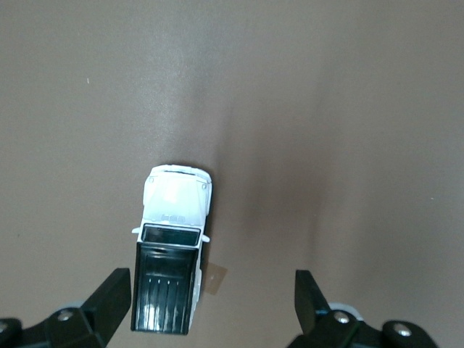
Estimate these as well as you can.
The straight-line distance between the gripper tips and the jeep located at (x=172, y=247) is 0.05 m.
